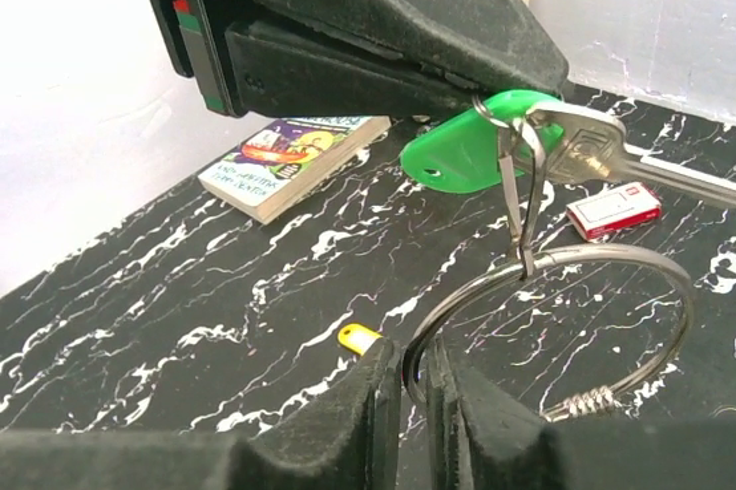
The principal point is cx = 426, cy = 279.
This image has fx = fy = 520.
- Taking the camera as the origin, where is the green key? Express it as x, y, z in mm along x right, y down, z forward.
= [6, -26, 114]
